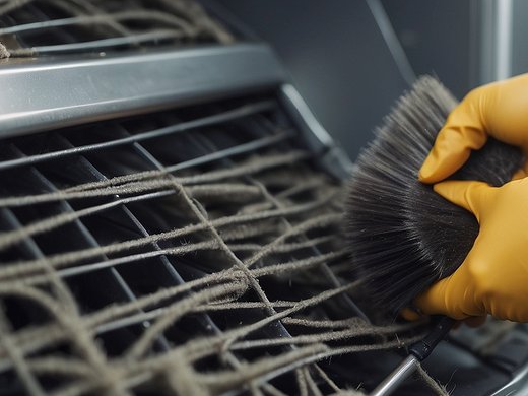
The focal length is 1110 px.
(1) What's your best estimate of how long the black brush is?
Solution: Probably 168 millimeters.
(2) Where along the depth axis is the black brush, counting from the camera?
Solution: Estimated at 791 millimeters.
